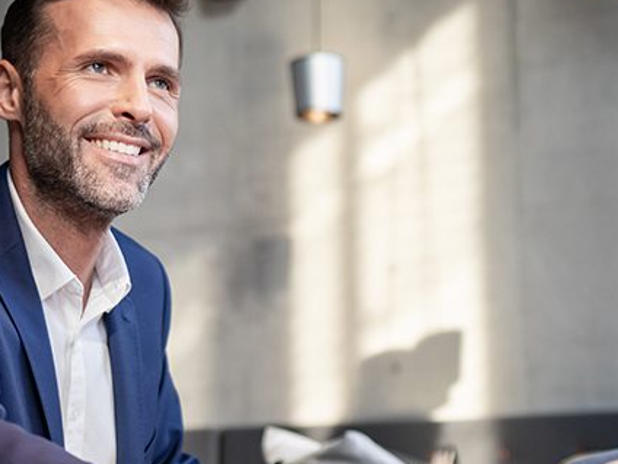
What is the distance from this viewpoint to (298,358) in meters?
6.71

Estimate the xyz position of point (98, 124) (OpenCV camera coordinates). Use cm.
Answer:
(-34, -17, 198)

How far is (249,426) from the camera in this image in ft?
21.9

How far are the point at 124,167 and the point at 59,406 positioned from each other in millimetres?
457

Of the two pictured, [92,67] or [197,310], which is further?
[197,310]

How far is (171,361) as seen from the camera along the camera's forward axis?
6742 millimetres

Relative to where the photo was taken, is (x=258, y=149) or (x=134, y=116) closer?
(x=134, y=116)

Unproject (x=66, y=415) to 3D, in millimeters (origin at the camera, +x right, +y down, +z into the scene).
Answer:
(-365, 275, 1785)

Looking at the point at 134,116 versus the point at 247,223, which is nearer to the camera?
the point at 134,116

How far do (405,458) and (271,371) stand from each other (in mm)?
1045

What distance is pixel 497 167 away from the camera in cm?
654

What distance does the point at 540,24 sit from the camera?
661 cm

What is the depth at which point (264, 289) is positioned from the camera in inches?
269

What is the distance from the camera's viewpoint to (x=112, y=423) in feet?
6.11

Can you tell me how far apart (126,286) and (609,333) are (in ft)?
15.3

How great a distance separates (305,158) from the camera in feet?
22.7

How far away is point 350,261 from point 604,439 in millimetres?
1743

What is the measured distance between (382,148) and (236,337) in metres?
1.37

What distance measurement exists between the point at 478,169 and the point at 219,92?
163 centimetres

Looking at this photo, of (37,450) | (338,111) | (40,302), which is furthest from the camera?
(338,111)

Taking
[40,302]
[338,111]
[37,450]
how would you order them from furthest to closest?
[338,111] → [40,302] → [37,450]

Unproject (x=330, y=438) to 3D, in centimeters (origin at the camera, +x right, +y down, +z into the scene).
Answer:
(11, 113, 642)

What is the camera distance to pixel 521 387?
20.6ft
